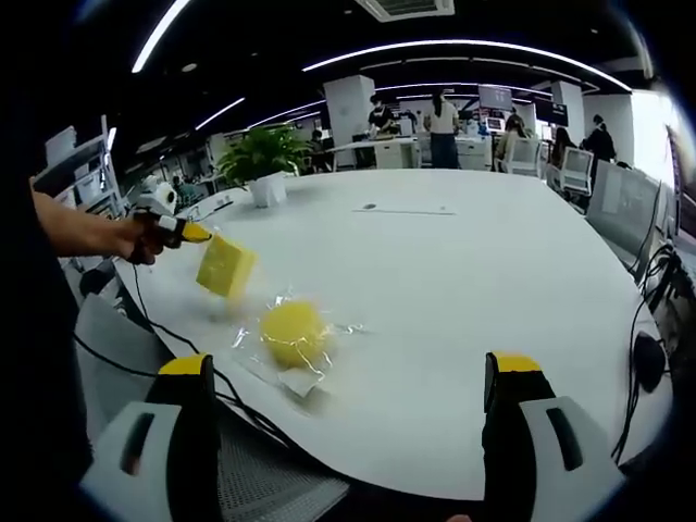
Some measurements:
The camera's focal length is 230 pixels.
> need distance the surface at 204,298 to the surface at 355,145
Around 353.1 centimeters.
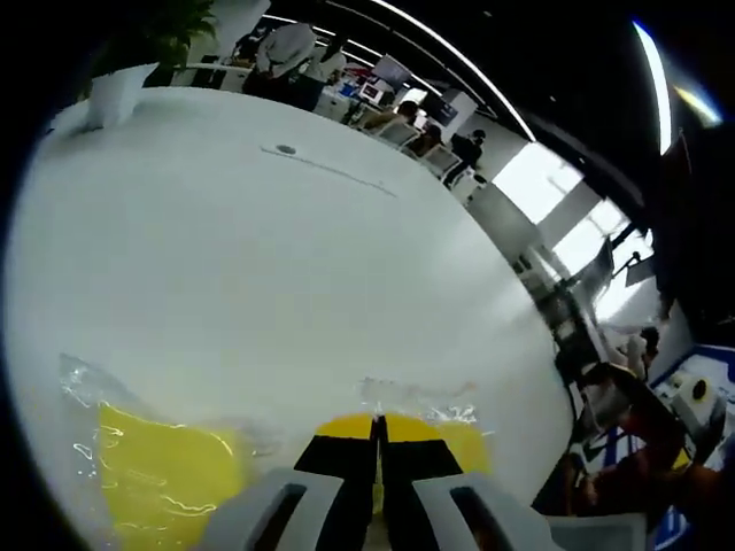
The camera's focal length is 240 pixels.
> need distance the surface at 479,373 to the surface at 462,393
Around 5.0 centimeters.
